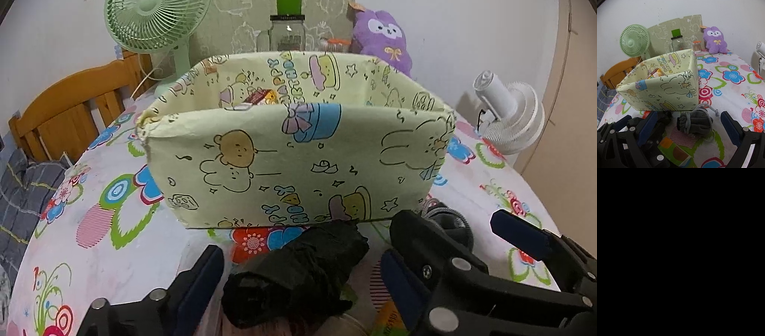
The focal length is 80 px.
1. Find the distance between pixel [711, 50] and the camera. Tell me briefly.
42.0cm, roughly.
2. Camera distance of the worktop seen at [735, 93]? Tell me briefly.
I'd say 17.2cm.
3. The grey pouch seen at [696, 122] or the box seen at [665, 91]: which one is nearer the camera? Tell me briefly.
It looks like the grey pouch is nearer.
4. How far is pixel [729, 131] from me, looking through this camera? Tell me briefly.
The depth is 7.1cm.
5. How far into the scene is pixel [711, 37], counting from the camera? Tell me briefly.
That's 40.4cm.
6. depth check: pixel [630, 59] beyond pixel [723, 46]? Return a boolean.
True
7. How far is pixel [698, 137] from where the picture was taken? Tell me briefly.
Somewhere near 12.2cm.
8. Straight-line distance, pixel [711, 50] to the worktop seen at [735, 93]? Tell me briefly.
Roughly 33.4cm.
